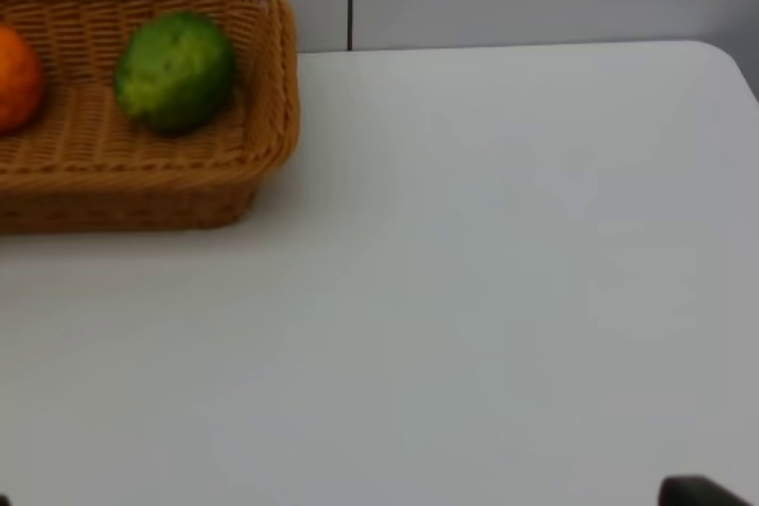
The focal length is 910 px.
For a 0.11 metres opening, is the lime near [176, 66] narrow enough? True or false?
true
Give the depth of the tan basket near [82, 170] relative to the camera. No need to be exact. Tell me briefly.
Maybe 0.49 metres.
